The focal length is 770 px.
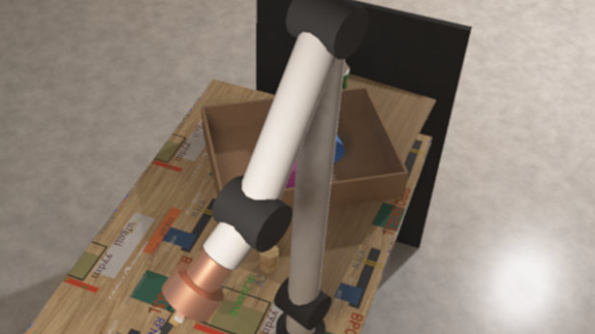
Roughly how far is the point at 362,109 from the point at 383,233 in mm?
388

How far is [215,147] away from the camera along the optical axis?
1.77 meters

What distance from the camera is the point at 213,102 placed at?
74.48 inches

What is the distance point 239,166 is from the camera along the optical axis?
5.672 feet

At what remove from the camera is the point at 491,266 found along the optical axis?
253.6 centimetres

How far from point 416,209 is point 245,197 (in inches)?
62.41

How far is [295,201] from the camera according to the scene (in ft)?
3.80

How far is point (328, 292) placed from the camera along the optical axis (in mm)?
1493

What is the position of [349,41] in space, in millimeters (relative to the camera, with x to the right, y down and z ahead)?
(63, -153, 931)

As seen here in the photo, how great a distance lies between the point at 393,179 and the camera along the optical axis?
1.64m

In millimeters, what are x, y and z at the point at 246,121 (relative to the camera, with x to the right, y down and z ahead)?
(-121, -108, 1819)

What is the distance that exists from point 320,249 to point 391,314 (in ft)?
4.07

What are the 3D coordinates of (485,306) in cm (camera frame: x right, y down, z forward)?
(58.6, 43.6, 242.1)

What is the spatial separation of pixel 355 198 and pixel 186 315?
0.75 m

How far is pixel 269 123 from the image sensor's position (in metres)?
0.94

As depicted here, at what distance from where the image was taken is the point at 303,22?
3.027 ft
